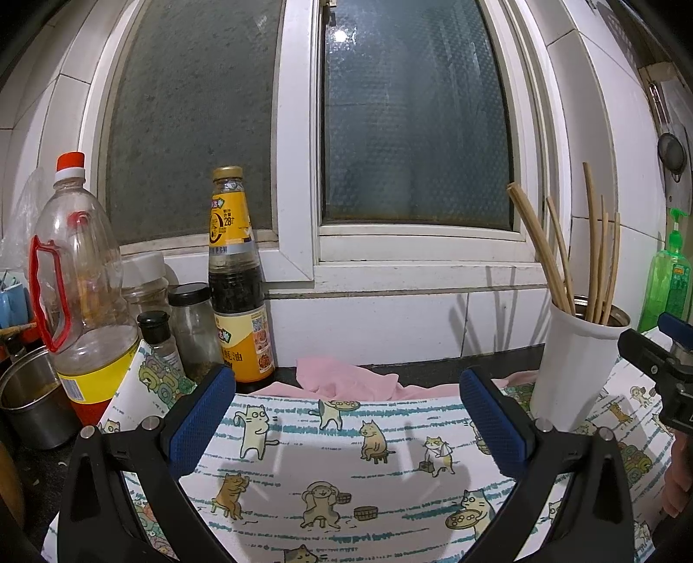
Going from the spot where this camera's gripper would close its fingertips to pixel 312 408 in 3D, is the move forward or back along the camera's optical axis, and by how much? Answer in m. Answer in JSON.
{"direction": "forward", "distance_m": 0.096}

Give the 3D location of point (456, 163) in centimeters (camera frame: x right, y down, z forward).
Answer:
(17.8, -19.9, 36.3)

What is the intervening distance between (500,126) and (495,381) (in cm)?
40.0

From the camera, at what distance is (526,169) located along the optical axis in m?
0.34

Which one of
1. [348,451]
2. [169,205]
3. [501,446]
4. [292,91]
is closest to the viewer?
[501,446]

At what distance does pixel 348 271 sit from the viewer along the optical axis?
331 millimetres

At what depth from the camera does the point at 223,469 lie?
16.6cm

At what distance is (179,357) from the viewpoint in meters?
0.26

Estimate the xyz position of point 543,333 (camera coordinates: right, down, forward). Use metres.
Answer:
(0.327, 0.073, 0.344)

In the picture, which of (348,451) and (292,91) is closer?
(348,451)

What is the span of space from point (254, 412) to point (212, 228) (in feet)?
0.60

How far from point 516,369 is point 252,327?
13.46 inches

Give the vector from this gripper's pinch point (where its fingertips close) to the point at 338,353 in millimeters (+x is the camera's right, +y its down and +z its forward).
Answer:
(-8, 49, 210)

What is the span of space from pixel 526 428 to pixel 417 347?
0.29 meters

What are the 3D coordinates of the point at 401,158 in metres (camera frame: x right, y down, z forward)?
(0.087, -0.200, 0.365)

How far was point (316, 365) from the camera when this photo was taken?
11.48 inches

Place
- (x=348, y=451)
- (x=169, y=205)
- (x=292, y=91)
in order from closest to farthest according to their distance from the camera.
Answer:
(x=348, y=451) → (x=292, y=91) → (x=169, y=205)

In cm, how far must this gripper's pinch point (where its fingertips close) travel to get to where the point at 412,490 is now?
13.0

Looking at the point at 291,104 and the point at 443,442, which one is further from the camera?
the point at 291,104

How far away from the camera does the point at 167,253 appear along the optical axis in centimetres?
31.8

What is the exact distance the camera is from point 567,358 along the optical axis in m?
0.16

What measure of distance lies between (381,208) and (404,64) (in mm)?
255

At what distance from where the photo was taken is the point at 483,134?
340 millimetres

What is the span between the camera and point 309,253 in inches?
12.27

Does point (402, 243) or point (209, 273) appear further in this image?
point (402, 243)

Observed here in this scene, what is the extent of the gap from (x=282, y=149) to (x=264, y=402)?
10.68 inches

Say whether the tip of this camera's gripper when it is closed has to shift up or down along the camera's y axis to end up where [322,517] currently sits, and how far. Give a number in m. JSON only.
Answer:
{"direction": "down", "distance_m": 0.124}
